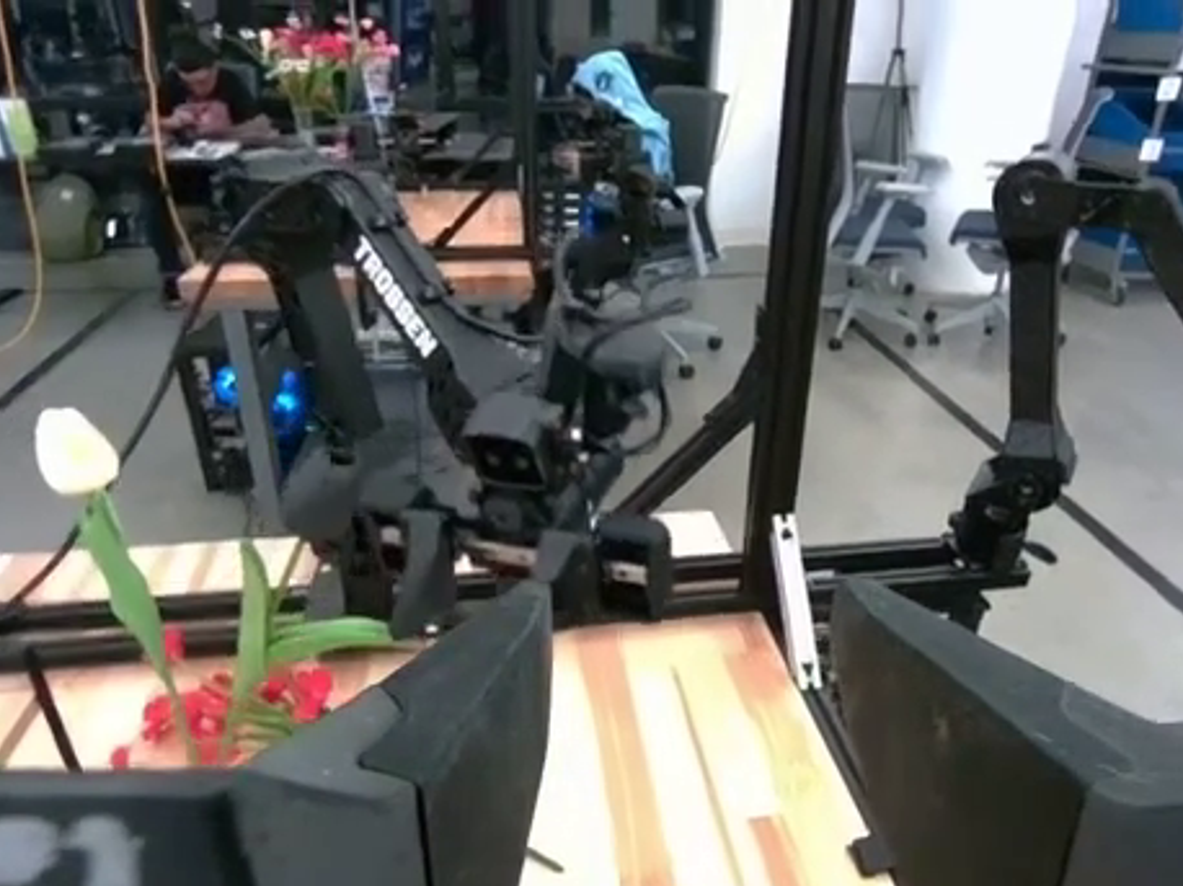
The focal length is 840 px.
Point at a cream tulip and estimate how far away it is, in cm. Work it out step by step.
Location: (78, 455)
Edge pixels: (77, 412), (77, 494)
Size in pixels = 494 − 412 = 82 px
True size ≈ 4.2 cm
Distance from the camera = focal length × true size ÷ size in pixels = 840 × 4.2 ÷ 82 = 43.0 cm
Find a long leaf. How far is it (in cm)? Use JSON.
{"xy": [318, 636], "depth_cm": 56.0}
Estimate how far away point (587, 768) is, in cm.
63.3
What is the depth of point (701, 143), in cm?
327.5
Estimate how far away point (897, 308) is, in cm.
396.1
